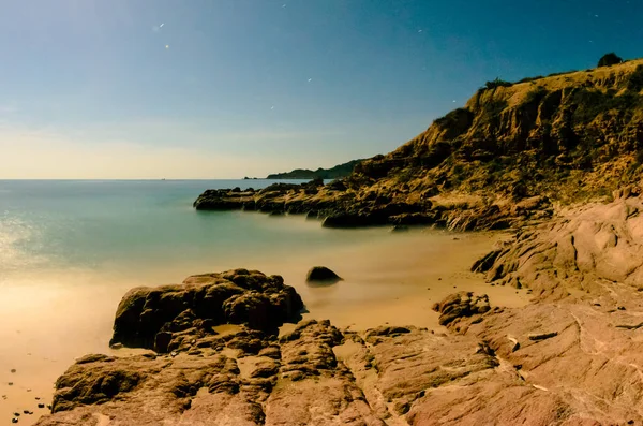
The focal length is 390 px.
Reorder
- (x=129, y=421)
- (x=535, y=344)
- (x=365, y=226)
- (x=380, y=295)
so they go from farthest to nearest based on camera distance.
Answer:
1. (x=365, y=226)
2. (x=380, y=295)
3. (x=535, y=344)
4. (x=129, y=421)

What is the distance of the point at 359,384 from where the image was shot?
26.9 ft

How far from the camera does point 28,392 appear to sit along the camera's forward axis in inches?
386

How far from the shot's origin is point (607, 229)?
46.5ft

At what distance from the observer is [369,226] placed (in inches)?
1523

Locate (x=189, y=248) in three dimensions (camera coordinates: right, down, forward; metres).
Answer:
(-11.01, 2.94, 32.06)

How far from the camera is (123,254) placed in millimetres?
30094

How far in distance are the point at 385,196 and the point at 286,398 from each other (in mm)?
41623

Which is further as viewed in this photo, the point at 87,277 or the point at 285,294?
the point at 87,277

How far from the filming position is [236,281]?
15211 mm

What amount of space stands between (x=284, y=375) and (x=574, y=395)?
5.45 meters

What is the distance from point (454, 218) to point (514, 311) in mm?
25213

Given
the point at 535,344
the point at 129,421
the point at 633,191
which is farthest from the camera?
the point at 633,191

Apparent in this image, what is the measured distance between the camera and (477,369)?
776 cm

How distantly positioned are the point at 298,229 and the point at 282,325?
2787 cm

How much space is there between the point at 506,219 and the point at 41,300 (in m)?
30.6

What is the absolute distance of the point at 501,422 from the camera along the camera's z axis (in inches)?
237

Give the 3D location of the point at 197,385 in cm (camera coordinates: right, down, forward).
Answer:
(-259, 361, 805)

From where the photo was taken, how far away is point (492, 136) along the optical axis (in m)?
49.2

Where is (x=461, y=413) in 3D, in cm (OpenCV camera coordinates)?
(233, 334, 642)

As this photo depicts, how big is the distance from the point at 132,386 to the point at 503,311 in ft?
31.4

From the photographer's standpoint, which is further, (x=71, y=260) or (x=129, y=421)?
(x=71, y=260)

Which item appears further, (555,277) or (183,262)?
(183,262)
